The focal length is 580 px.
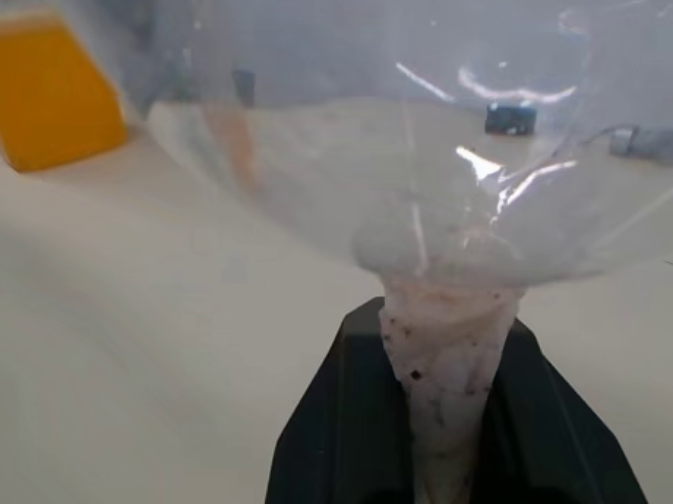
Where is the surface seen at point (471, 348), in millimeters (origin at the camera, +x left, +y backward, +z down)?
(-14, -61, 10)

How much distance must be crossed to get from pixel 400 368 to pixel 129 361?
0.118 m

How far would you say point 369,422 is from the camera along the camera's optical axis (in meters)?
0.060

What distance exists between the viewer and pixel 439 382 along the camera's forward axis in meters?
0.063

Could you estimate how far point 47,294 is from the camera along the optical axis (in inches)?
7.41

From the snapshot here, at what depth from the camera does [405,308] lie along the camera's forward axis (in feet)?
0.200

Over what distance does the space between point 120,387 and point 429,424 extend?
112 mm

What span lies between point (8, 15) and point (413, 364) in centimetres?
24.0

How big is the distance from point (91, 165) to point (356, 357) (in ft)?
0.753

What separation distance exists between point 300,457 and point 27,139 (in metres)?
0.245

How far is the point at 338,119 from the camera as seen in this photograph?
0.075m

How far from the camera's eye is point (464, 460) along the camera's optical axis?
6.7cm

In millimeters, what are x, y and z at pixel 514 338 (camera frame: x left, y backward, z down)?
(-22, -72, 11)

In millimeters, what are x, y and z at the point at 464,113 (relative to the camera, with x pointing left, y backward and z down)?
(-15, -68, -16)

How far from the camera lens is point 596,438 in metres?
0.061

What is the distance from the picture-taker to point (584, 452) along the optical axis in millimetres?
60

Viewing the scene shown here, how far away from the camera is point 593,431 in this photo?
0.062 metres
